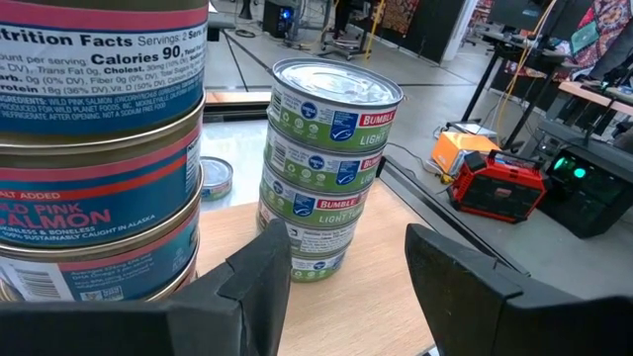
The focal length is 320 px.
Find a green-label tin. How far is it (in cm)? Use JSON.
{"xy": [315, 209], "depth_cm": 21.8}
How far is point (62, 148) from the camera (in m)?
0.085
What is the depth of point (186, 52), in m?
0.098
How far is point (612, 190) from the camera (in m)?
2.155
